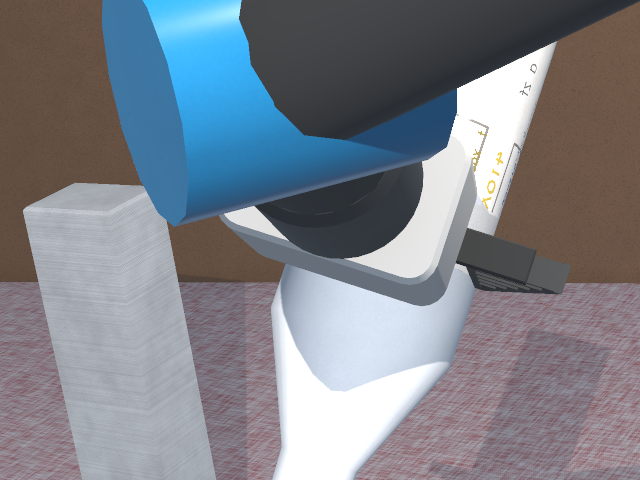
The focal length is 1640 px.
- Along the optical axis, what's the offset from point <91, 213> to point <573, 317>, in m? Return JSON.
- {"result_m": 1.29}
- Which is nearer to us in this shot, point <128, 397> or point <212, 149>? Return JSON.
- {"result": "point <212, 149>"}
- Is the distance from the camera to point <32, 109> smaller than the distance from the camera to point <467, 465>? Return JSON.
- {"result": false}
- What distance is point <107, 218> from the camera at, in m? Return JSON.
- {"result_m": 2.05}
